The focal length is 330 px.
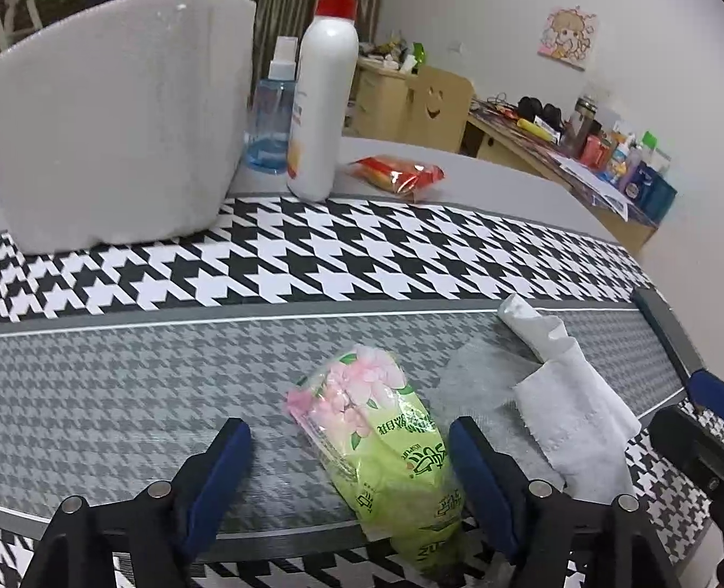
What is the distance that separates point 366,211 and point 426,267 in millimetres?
72

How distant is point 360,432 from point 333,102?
0.666 ft

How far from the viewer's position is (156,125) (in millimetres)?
133

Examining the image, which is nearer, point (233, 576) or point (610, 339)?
point (233, 576)

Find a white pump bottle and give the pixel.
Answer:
(321, 97)

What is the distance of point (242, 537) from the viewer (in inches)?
3.58

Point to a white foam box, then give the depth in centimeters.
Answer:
[112, 134], 12.7 centimeters

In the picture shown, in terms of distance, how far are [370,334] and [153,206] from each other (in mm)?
151

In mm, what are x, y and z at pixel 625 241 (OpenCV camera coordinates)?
(780, -182, 753)

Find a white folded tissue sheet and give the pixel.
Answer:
(570, 405)

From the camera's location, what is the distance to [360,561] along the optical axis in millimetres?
93

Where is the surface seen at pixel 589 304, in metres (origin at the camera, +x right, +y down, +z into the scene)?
(0.205, 0.003, 0.251)

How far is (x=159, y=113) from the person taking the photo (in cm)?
12.9

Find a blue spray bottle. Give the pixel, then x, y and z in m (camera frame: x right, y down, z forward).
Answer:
(273, 119), at (-0.074, -0.153, 0.253)

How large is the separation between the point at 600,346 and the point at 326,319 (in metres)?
0.213

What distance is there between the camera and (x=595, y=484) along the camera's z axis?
3.86 inches

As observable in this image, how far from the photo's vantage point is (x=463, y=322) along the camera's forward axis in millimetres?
194

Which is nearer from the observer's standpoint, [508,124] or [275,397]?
[275,397]

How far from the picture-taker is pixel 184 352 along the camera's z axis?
0.462 ft

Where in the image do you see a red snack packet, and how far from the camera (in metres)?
(396, 169), 0.285 metres

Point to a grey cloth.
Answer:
(475, 379)

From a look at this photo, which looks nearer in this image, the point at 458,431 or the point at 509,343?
the point at 458,431

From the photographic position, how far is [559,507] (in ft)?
0.194
